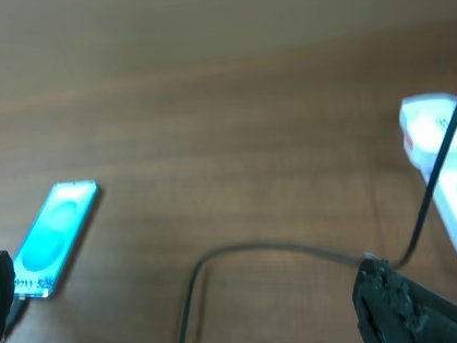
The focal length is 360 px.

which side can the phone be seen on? left
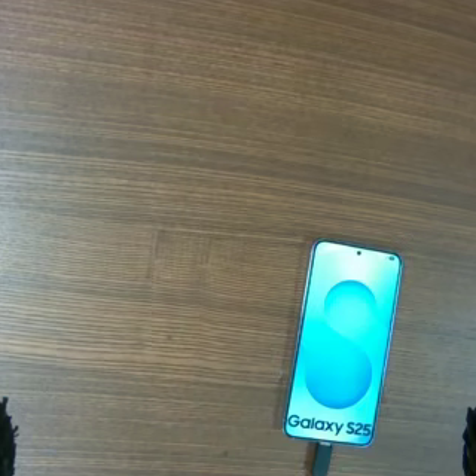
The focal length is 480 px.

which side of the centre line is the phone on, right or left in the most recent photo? right
